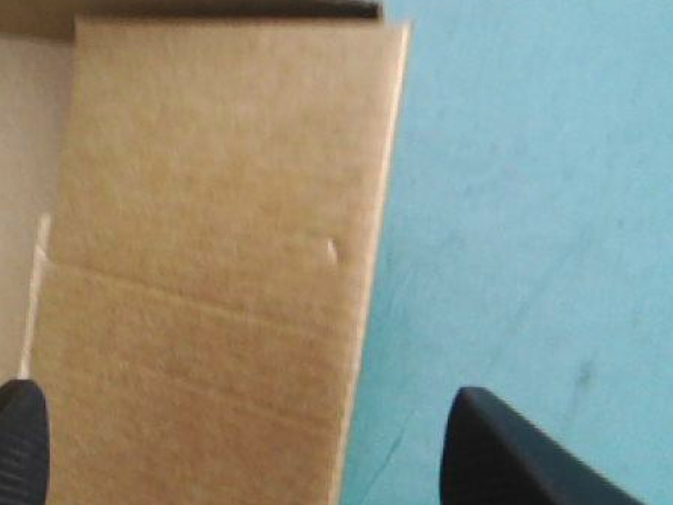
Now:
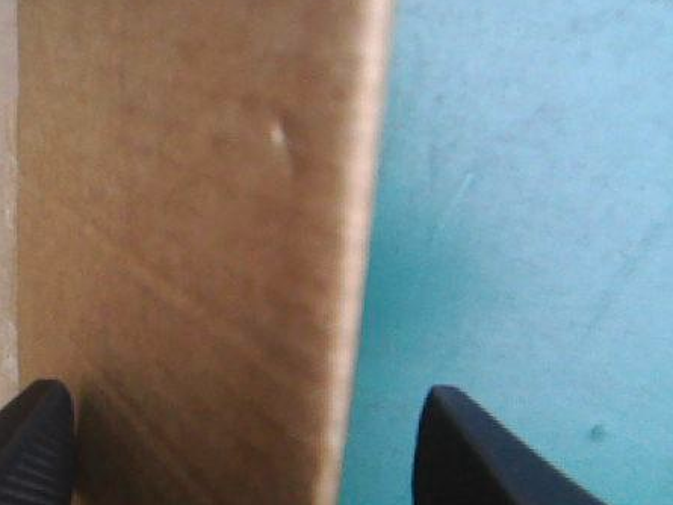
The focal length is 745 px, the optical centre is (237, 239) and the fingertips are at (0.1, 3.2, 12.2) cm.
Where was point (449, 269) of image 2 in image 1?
[403, 328]
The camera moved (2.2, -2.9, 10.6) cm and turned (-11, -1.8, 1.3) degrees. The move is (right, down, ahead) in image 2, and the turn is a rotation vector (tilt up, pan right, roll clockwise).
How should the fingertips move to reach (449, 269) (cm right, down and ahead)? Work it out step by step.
Same point in image 1: (403, 328)
Lens distortion: small
With the camera's turn undone = (403, 328) rotated by (11, 1.8, -1.3) degrees = (427, 181)
Disparity in y = 181 - 269 = -88 px
Pixels from centre = 181 - 239 = -58 px
Depth = (focal length * move down - pixels from centre * move ahead) / disparity = (745 * (-2.9) - (-58) * 10.6) / (-88) = (-2160.5 - (-614.8)) / (-88) = -1545.7 / (-88) = 17.6 cm
Right of the camera = (x - centre x) * depth / focal length = (449 - 237) * 17.6 / 745 = 5.0 cm
Down from the camera = (y - centre y) * depth / focal length = (269 - 239) * 17.6 / 745 = 0.7 cm
Offset = (right, down, depth) - fingertips = (5.0, 0.7, 17.6) - (0.1, 3.2, 12.2) = (4.9, -2.5, 5.4) cm
Would the fingertips close on that exact spot? no
